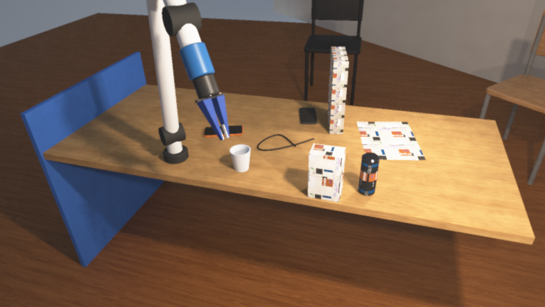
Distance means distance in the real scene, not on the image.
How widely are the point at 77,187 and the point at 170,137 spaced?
0.642m

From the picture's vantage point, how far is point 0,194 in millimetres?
2356

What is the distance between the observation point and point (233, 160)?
1366mm

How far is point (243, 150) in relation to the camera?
140.3cm

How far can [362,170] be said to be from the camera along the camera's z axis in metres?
1.219

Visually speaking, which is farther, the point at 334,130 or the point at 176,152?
the point at 334,130

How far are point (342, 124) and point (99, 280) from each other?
1.283 m

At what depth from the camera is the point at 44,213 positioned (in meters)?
2.196

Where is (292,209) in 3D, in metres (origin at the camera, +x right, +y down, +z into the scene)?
(0.113, 0.307, 2.176)

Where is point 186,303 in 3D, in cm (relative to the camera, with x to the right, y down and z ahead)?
(-36.5, 63.4, 166.7)

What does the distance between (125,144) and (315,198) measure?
81.2 cm

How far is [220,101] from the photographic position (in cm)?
101.4

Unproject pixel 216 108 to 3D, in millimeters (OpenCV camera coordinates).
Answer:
(-142, -114, 1017)

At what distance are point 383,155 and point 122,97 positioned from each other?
4.190 ft

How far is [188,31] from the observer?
96.6cm

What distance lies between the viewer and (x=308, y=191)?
1.246 meters

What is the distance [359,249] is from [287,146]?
0.722m

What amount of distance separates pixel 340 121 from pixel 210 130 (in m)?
0.531

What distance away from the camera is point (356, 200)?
1239mm
